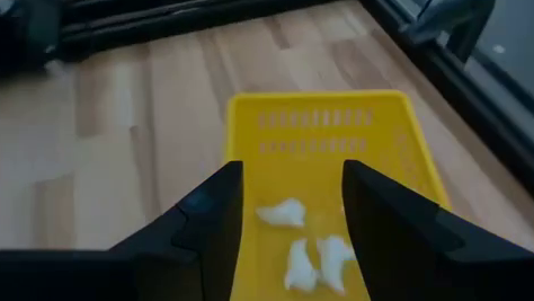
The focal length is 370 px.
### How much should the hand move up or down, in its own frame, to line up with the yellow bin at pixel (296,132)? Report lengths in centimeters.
4.3 cm down

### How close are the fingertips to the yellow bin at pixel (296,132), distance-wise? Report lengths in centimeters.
13.9 cm

